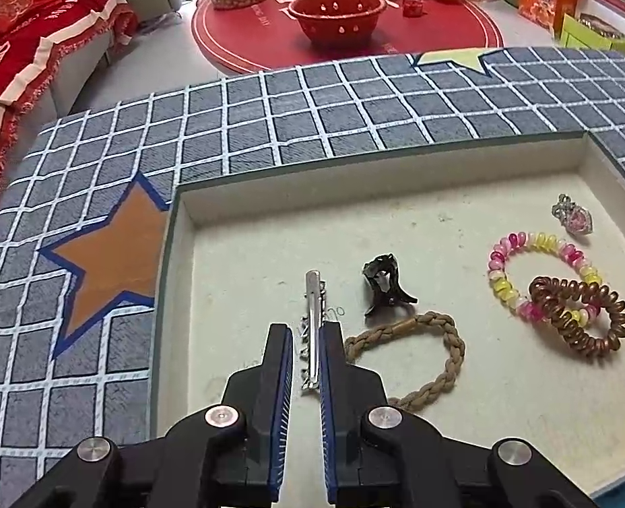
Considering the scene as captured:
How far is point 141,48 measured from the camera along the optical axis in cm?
196.2

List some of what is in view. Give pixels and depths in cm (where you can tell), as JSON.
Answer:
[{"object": "brown spiral hair tie", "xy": [583, 319]}, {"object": "shallow cream tray", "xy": [371, 183], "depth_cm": 25.5}, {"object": "silver-pink charm", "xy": [573, 215], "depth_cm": 22.5}, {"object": "red round table", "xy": [434, 30], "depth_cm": 72.1}, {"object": "braided tan bracelet", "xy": [415, 355]}, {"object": "pink-yellow bead bracelet", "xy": [539, 264]}]

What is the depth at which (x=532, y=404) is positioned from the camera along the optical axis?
0.554ft

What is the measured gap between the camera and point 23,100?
2.968ft

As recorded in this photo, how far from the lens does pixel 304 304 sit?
0.721 feet

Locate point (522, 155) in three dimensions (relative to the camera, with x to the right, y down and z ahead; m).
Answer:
(0.144, -0.065, 0.252)

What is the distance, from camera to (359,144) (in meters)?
0.31

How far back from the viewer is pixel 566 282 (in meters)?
0.19

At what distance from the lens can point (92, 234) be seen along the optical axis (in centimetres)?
27.3

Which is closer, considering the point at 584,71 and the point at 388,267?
the point at 388,267

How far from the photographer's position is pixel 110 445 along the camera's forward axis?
0.07 meters

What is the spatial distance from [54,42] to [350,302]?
59.03 inches

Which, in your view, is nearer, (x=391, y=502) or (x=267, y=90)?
(x=391, y=502)

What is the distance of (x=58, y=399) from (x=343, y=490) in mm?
199

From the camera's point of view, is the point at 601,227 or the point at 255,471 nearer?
the point at 255,471

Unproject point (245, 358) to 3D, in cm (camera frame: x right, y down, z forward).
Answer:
(-3.3, 5.3, 20.3)

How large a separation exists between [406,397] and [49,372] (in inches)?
7.89

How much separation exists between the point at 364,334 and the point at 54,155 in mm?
353
